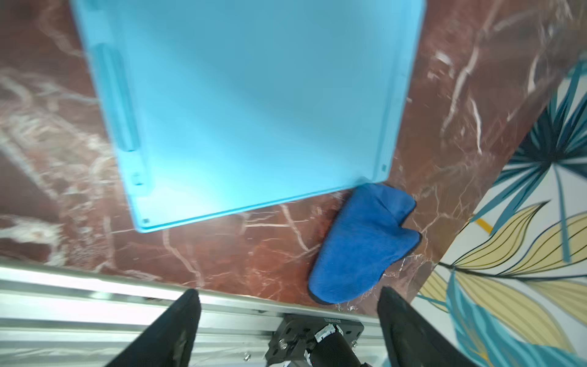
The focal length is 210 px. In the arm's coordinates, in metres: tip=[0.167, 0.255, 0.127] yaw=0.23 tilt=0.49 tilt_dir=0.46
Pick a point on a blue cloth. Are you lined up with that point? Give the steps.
Blue cloth: pixel (367, 241)
Spot straight below the gripper: (230, 194)
Offset right in the picture ≈ 0.168 m
Offset up in the picture ≈ -0.087 m
Picture right, in the arm's axes = (cos(yaw), sin(yaw)) = (cos(0.23), sin(0.23)) = (0.974, 0.228)
Picture up, in the arm's axes = (-sin(yaw), cos(yaw)) = (-0.228, 0.974)
Move = offset right · picture right + offset up · picture up = 0.168 · (0.974, 0.228) + (-0.087) · (-0.228, 0.974) = (0.183, -0.046) m
New position = tip + move = (0.167, 0.255) + (0.183, -0.046) = (0.350, 0.209) m
Length of the move = √(0.183² + (-0.046)²) = 0.189 m
Lined up (within 0.02 m)? 0.189 ≥ 0.02, so no
